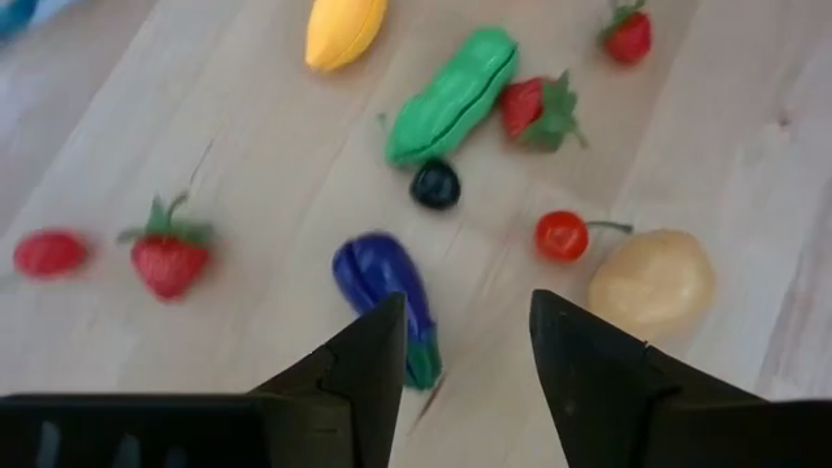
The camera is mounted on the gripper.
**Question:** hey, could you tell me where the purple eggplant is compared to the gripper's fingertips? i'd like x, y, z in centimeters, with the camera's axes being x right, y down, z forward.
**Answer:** (-2.6, -0.3, 7.1)

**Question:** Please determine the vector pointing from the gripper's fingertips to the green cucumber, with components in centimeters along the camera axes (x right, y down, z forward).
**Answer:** (0.6, -8.7, 9.1)

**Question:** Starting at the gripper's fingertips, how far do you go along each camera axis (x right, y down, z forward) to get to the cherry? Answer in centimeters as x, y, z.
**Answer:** (5.5, -2.1, 8.4)

